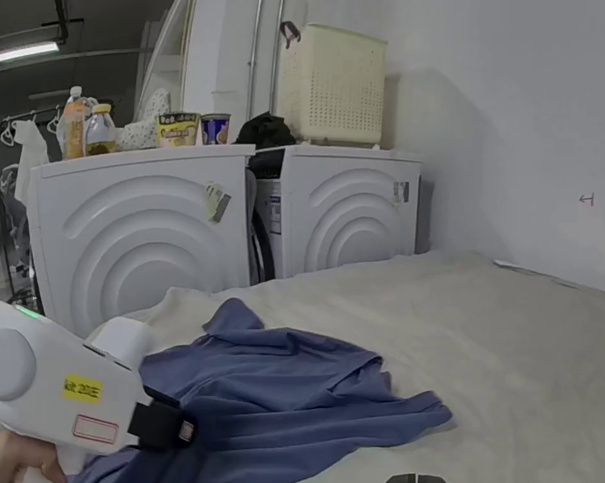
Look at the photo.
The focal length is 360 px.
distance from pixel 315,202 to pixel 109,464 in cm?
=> It's about 87.8 cm.
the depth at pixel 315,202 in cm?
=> The depth is 107.6 cm.
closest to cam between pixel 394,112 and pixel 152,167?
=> Pixel 152,167, it seems.
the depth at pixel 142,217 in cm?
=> That's 84.3 cm.
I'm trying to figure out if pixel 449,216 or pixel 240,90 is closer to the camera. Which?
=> It's pixel 449,216.
